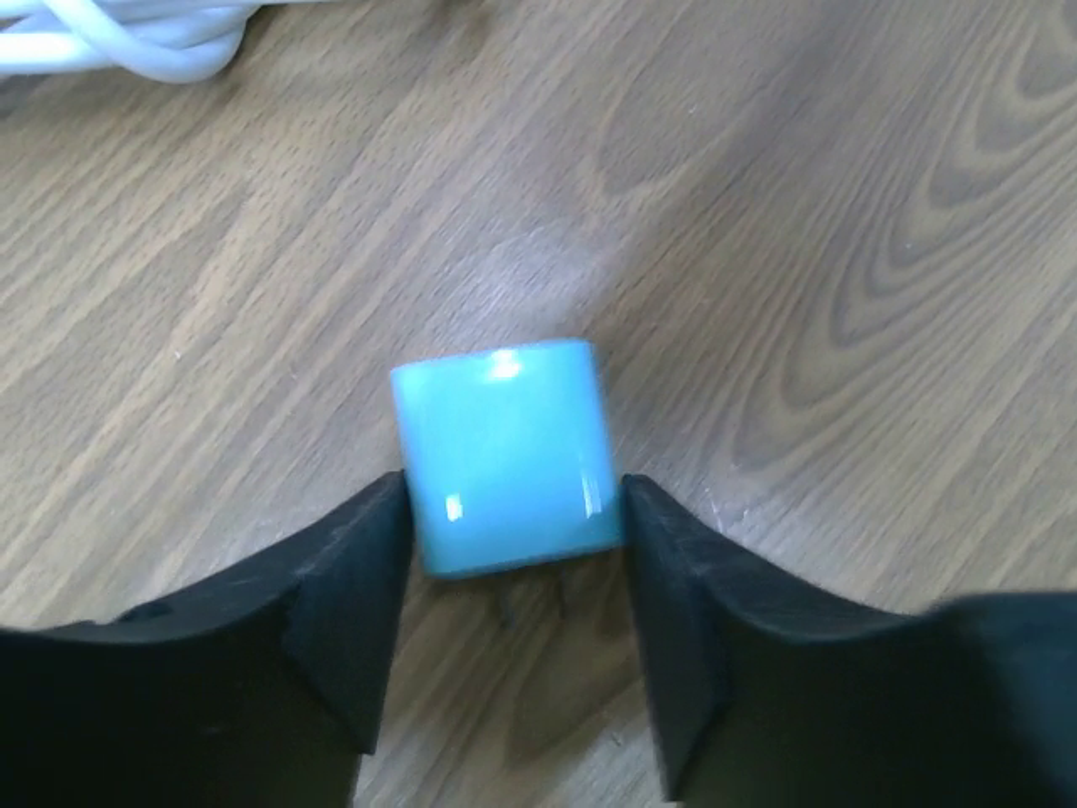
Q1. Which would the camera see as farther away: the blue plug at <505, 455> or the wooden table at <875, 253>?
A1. The wooden table.

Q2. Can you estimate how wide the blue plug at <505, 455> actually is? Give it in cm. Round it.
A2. 4 centimeters.

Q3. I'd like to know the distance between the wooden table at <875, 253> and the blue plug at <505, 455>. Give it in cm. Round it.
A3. 11 centimeters.

